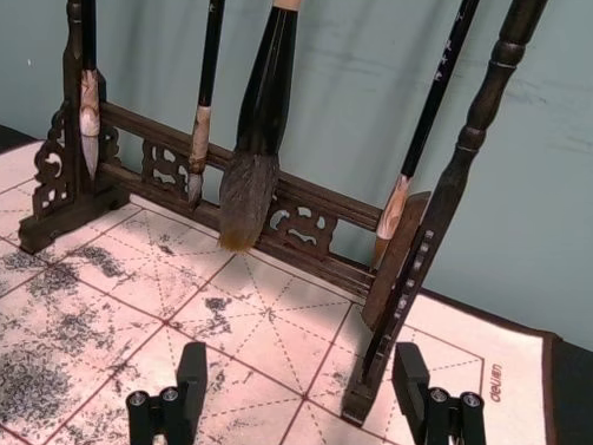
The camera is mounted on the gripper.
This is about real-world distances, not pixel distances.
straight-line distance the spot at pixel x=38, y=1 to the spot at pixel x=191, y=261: 0.282 m
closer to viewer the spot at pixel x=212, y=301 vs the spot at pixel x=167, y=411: The spot at pixel x=167, y=411
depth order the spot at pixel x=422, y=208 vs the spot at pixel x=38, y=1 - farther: The spot at pixel x=38, y=1
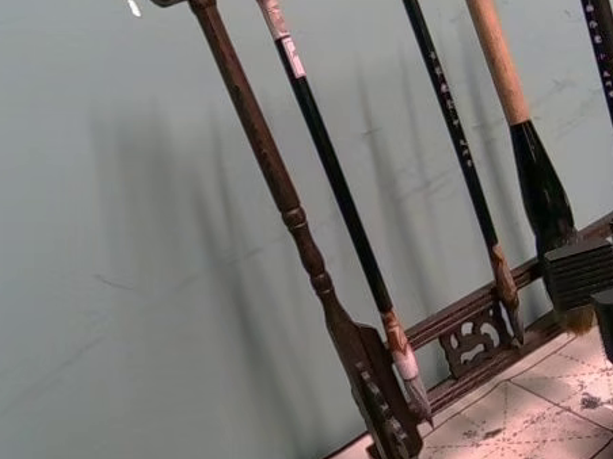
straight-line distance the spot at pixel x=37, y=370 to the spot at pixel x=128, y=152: 0.154 m
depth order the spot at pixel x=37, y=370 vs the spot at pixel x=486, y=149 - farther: The spot at pixel x=486, y=149
